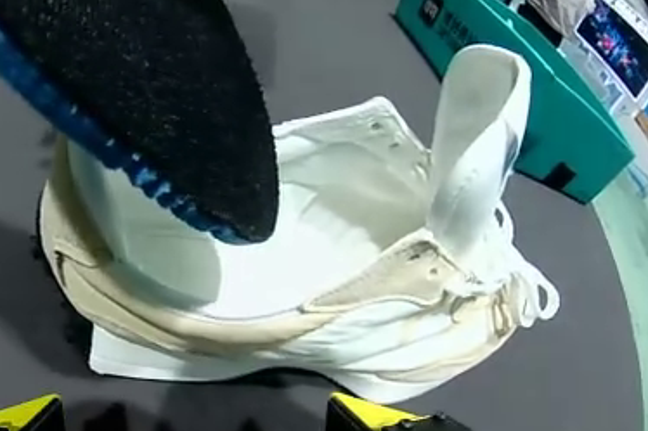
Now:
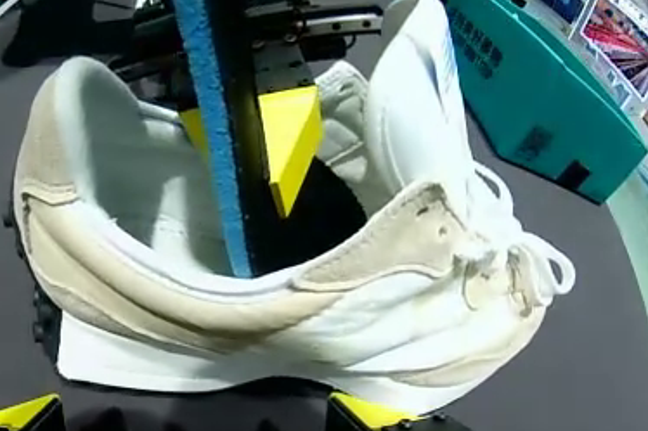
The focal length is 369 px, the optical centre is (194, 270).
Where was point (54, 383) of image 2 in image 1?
[61, 374]
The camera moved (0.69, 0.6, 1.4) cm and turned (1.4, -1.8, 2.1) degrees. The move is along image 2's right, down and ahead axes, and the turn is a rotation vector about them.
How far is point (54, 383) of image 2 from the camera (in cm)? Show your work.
In image 1: (61, 374)
Lens distortion: too large to triangulate
Depth ≈ 16.5 cm
